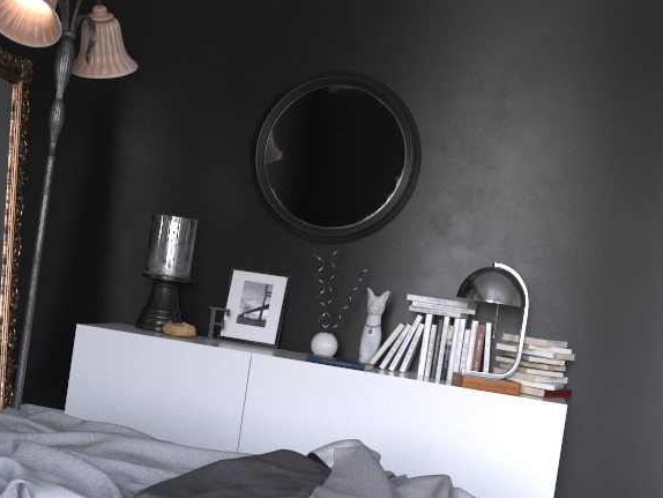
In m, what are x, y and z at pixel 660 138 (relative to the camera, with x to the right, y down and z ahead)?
(1.62, -0.55, 5.28)

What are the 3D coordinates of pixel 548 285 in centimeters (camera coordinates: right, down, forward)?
(110, 19, 533)

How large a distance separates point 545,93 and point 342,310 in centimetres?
152

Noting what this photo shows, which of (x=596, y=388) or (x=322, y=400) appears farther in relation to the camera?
(x=596, y=388)

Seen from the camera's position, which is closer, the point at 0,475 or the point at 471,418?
the point at 0,475

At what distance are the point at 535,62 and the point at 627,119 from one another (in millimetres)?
543

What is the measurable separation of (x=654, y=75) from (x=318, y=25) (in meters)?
1.74

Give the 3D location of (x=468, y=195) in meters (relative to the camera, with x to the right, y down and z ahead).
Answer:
(0.71, -0.27, 5.43)

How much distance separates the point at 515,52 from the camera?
543 cm

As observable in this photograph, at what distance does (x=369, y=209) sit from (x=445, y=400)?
1216mm

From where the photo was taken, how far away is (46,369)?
579 centimetres

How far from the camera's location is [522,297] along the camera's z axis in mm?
4749

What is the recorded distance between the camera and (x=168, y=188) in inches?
225

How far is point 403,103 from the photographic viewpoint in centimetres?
548

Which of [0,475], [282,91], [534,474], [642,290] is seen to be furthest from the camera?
[282,91]

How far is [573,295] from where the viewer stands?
17.4ft

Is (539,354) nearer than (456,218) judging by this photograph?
Yes

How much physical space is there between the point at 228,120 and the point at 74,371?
1.63 m

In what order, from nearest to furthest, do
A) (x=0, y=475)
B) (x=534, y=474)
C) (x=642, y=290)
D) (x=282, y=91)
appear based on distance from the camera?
1. (x=0, y=475)
2. (x=534, y=474)
3. (x=642, y=290)
4. (x=282, y=91)

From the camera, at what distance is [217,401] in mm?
4926

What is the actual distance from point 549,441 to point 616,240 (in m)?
1.19

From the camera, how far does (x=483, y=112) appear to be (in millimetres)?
5442

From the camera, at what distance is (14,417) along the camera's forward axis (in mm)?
3112
